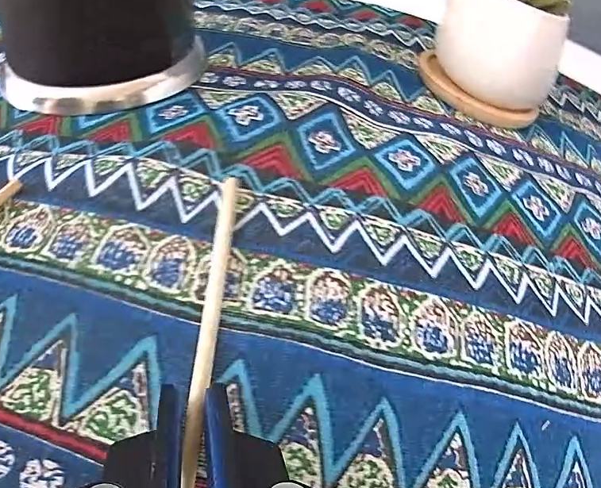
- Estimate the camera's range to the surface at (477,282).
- roughly 7.0 inches
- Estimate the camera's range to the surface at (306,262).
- roughly 6.7 inches
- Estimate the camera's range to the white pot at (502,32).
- roughly 9.2 inches
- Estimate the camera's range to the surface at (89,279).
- roughly 5.8 inches
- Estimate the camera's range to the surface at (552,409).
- roughly 5.8 inches
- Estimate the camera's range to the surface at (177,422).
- roughly 3.9 inches
